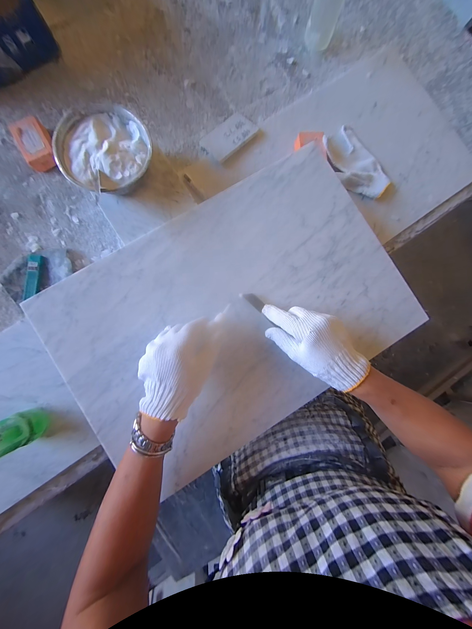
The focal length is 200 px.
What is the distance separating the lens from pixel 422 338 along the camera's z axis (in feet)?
4.62

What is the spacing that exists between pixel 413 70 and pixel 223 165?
22.92 inches

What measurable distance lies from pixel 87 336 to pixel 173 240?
0.22 metres

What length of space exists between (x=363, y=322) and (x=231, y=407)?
283 millimetres

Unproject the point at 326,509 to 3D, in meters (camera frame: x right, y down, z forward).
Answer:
(0.096, 0.207, 0.212)

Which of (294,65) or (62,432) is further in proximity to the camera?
(294,65)

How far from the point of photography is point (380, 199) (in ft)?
1.53

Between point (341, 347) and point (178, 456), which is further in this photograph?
point (178, 456)

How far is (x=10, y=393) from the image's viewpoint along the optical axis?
0.41m

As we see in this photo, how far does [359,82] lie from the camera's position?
19.40 inches

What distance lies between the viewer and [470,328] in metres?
1.29

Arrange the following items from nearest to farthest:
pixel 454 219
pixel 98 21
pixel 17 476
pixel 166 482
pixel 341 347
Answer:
pixel 341 347
pixel 166 482
pixel 17 476
pixel 98 21
pixel 454 219

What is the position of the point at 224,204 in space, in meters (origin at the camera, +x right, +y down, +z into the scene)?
(-0.021, -0.200, 0.365)

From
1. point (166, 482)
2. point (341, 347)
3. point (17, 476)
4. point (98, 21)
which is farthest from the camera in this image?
point (98, 21)

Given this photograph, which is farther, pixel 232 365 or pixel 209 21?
pixel 209 21

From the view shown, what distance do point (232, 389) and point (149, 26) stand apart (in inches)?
33.37

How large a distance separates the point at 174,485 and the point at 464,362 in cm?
182.4

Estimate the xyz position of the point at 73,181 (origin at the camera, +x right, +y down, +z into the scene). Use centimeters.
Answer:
(-25.3, -20.9, 31.2)

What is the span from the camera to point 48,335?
13.12 inches

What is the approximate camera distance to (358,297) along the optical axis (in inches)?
14.44

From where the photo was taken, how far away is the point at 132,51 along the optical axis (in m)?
0.47

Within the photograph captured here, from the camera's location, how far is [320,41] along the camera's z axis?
1.582 ft

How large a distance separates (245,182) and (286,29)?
502 mm
